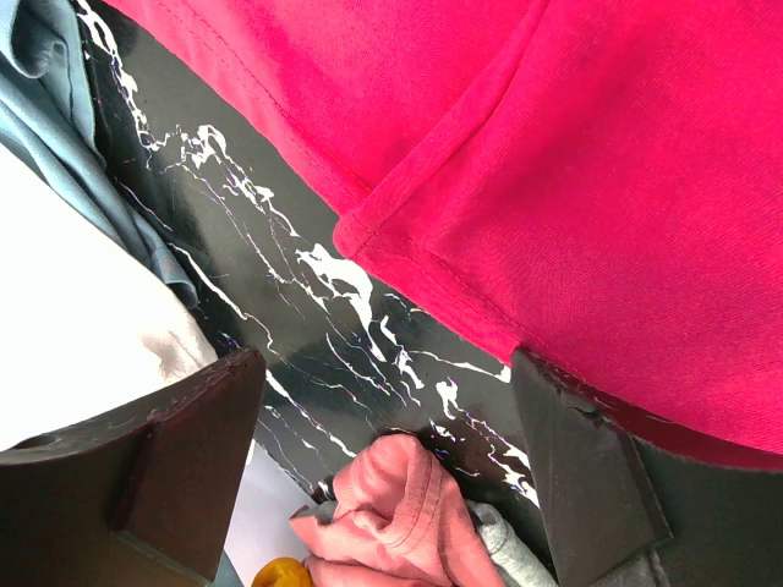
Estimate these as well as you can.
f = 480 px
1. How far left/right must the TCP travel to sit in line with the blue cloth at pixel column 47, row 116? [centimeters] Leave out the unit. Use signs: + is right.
-17.2
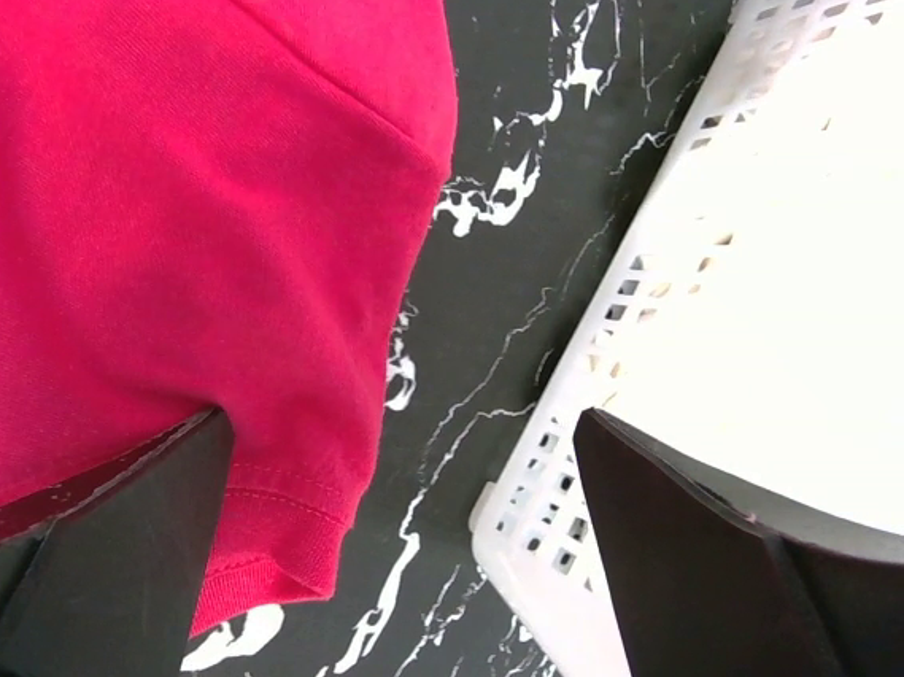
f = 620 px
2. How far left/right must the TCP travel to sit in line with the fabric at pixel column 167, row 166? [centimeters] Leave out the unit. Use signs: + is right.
-4.3
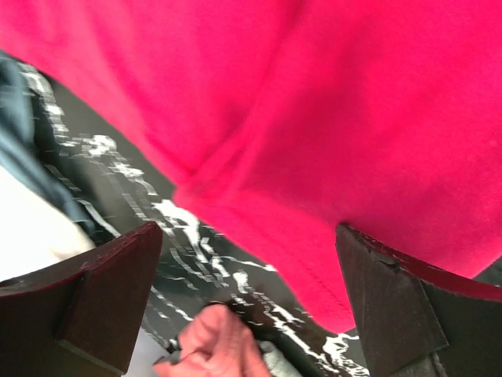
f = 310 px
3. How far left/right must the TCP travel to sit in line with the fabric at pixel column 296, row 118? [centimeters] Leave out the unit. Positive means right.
2.0
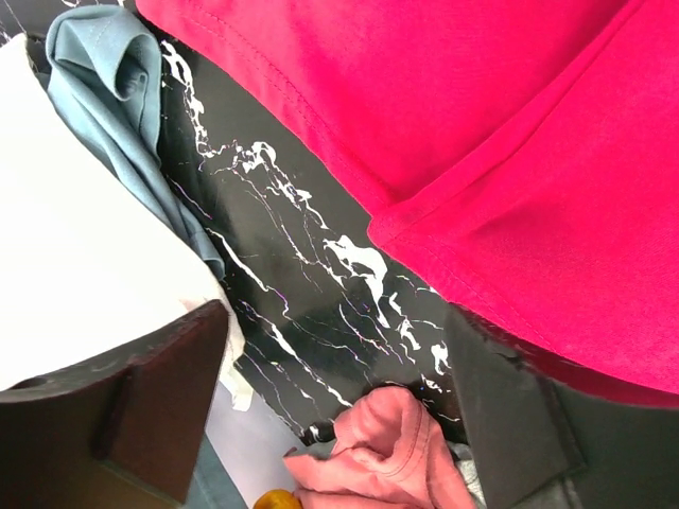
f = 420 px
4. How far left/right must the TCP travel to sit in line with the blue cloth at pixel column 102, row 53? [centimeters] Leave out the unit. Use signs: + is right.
-12.8
